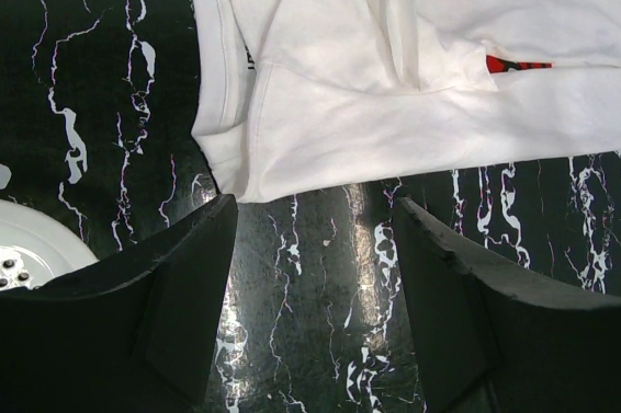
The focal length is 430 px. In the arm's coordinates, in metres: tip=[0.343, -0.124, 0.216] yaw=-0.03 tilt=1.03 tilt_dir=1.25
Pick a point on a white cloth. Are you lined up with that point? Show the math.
White cloth: pixel (368, 37)
Where the gripper would land, going straight down: (201, 200)
Error right in the image ≈ 0.140 m
Error up in the image ≈ 0.149 m
Image right, in the arm's axes = (cos(yaw), sin(yaw)) = (cos(-0.03), sin(-0.03)) = (1.000, -0.030)
Image up, in the arm's axes = (-sin(yaw), cos(yaw)) = (0.030, 1.000)
Move = error right * image right + error up * image up = 0.140 * (1.000, -0.030) + 0.149 * (0.030, 1.000) = (0.144, 0.145) m
Target = tip + move = (0.343, -0.124) + (0.144, 0.145) = (0.487, 0.021) m
Distance to move = sqrt(0.144^2 + 0.145^2) = 0.204 m
Lined up (within 0.02 m)? 0.204 >= 0.02, so no
